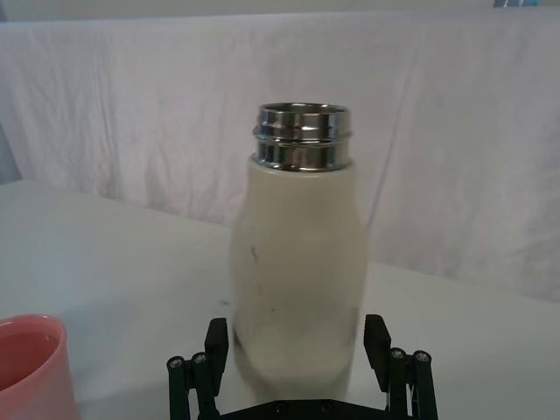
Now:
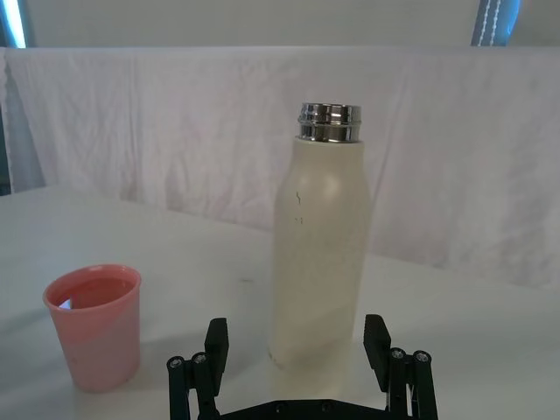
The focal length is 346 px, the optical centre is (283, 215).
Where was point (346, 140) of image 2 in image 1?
[328, 166]
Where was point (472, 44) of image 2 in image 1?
[496, 5]
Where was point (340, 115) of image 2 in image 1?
[318, 128]
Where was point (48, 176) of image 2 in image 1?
[22, 167]
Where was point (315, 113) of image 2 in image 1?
[278, 125]
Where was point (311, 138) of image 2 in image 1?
[274, 165]
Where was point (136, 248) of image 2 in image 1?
[103, 258]
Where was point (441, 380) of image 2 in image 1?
out of view
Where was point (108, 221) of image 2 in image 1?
[77, 224]
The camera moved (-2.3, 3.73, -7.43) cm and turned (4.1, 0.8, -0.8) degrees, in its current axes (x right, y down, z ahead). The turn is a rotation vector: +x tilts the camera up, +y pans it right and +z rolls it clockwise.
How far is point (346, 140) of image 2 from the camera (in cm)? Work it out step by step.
In image 1: (328, 166)
Lens distortion: small
With the camera's turn undone = (328, 166) rotated by (-4.1, -0.8, 0.8) degrees = (323, 192)
Parallax in y = 192 - 140 = 52 px
Pixels from centre = 192 - 215 = -23 px
Depth = (focal length * move down - pixels from centre * move ahead) / parallax = (346 * 3.73 - (-23) * (-7.43)) / 52 = (1290.58 - 170.89) / 52 = 1119.69 / 52 = 21.5 cm
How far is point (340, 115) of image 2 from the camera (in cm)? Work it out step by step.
In image 1: (318, 128)
Lens distortion: small
With the camera's turn undone = (318, 128) rotated by (-4.1, -0.8, 0.8) degrees = (314, 154)
Parallax in y = 154 - 115 = 39 px
Pixels from centre = 154 - 215 = -61 px
Depth = (focal length * move down - pixels from centre * move ahead) / parallax = (346 * 3.73 - (-61) * (-7.43)) / 39 = (1290.58 - 453.23) / 39 = 837.35 / 39 = 21.5 cm
